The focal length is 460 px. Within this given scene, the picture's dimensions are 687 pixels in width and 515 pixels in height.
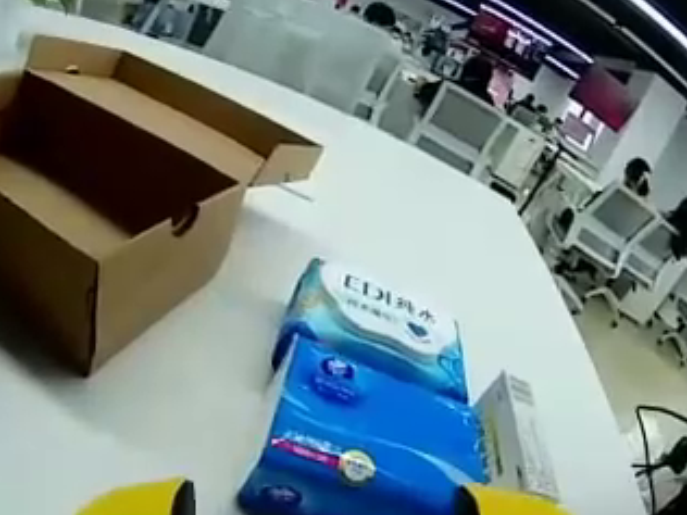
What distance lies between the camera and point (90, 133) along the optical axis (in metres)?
0.360

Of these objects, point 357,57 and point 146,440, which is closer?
point 146,440

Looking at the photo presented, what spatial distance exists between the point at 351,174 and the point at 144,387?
54.5 cm

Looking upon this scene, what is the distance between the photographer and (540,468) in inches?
10.01

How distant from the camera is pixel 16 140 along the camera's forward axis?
0.387 metres

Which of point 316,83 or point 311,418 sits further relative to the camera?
point 316,83

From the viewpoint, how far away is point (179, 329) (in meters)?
0.312

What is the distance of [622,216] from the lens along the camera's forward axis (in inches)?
97.80

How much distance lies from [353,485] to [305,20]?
122.9 centimetres

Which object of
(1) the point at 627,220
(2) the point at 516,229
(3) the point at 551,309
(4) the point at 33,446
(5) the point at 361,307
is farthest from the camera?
(1) the point at 627,220

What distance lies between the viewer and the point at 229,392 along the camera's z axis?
288 mm

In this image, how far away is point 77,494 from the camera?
0.182 metres

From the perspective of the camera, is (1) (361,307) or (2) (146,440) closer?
(2) (146,440)

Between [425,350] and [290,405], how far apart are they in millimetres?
112

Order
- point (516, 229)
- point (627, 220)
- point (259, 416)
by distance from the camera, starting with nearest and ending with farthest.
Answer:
point (259, 416), point (516, 229), point (627, 220)

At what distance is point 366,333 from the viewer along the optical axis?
29.4 cm

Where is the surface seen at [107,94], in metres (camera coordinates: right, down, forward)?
(-0.235, -0.170, 0.402)

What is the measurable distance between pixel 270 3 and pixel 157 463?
1.250 meters

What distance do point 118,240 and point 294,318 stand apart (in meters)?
0.177

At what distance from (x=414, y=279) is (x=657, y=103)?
17.435 feet

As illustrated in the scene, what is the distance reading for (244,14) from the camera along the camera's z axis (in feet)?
3.788

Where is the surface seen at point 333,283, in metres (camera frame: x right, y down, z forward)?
(-0.007, 0.018, 0.324)

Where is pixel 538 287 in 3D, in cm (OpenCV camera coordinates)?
(31.8, 4.6, 70.2)
